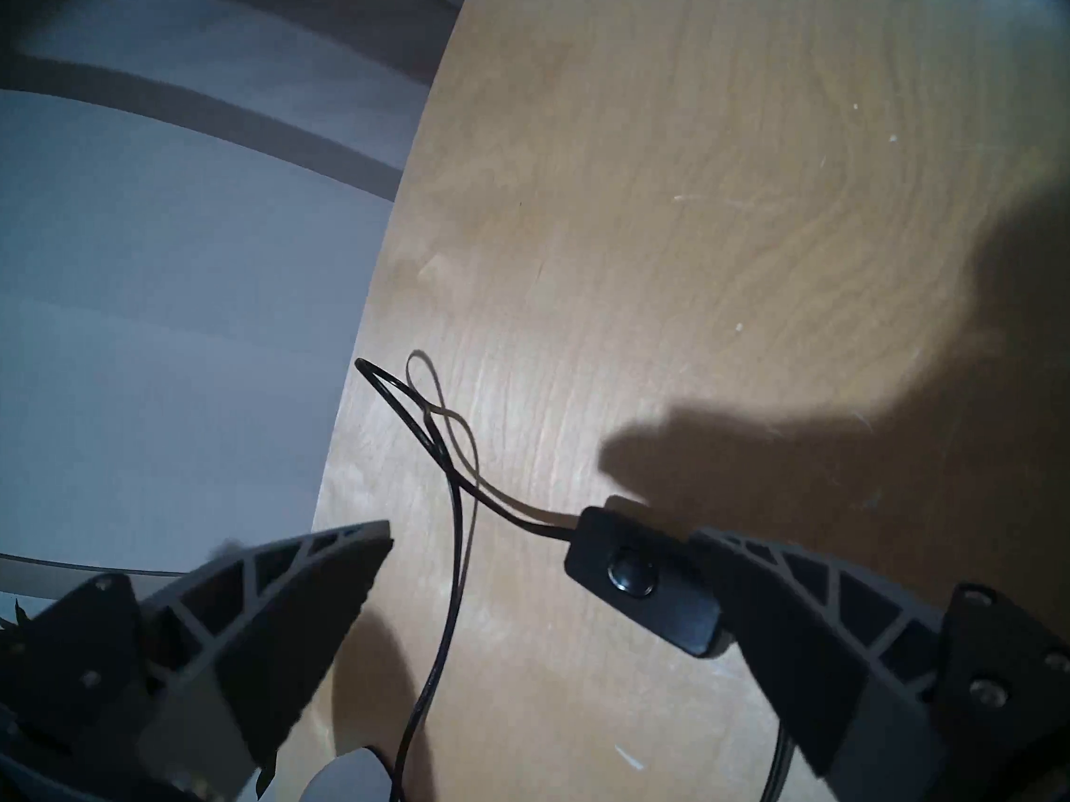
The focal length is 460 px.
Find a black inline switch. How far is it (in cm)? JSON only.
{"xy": [645, 578], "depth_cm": 13.0}
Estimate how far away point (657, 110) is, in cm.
17.6
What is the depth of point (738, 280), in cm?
13.9
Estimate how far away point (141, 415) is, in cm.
120.7
